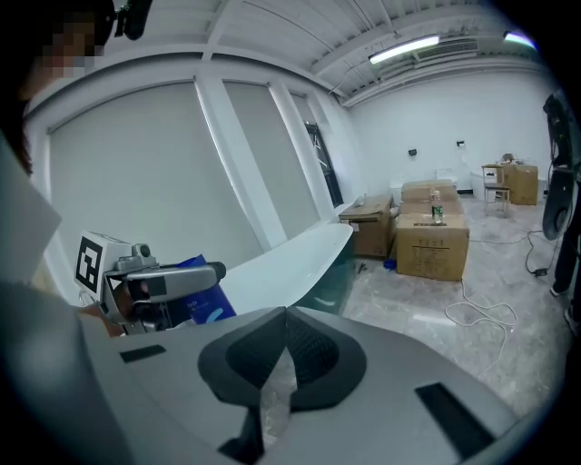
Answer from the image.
Query: What's the depth of the spot at pixel (334, 206) in this frame (m)? Format: JSON
Result: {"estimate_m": 2.34}
Query: What's the depth of the spot at pixel (200, 274) in this frame (m)? Format: JSON
Result: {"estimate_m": 0.12}
Query: What's the depth of the spot at pixel (387, 165) in this frame (m)? Format: JSON
Result: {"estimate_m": 2.63}
Query: What's the depth of the spot at pixel (177, 151) in this frame (m)? Format: JSON
Result: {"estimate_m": 0.84}
Query: What's the depth of the spot at pixel (277, 143) in this frame (m)? Format: JSON
Result: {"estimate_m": 1.44}
Query: What's the depth of the spot at pixel (216, 224) in this frame (m)? Format: JSON
Result: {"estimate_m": 1.09}
Query: what depth is the spot at pixel (346, 192) at
I need it in m. Format: JSON
Result: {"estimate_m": 2.31}
